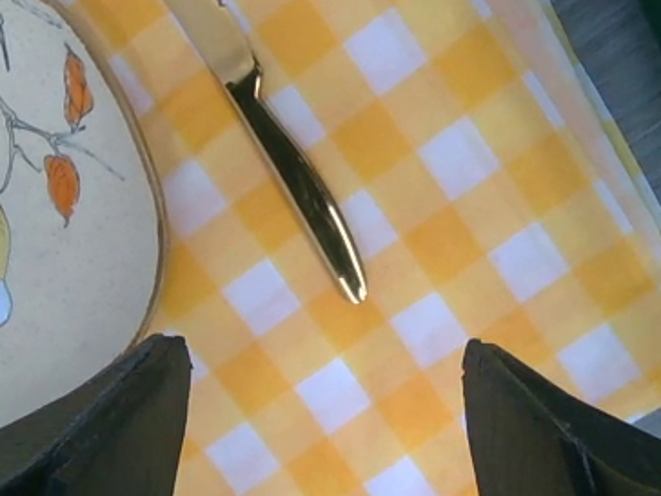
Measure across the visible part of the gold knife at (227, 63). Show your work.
Actual span ≈ 1.8 cm
Opposite edges: (214, 72), (251, 49)
Apparent span = sqrt((251 - 214)^2 + (72 - 49)^2) = 44 px
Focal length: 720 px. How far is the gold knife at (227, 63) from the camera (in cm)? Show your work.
Depth = focal length * actual span / apparent span = 720 * 1.8 / 44 = 29.5 cm
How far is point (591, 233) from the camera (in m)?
0.294
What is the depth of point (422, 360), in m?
0.304
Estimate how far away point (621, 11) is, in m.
0.287
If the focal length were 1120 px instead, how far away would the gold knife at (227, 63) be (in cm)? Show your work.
Depth = focal length * actual span / apparent span = 1120 * 1.8 / 44 = 45.8 cm
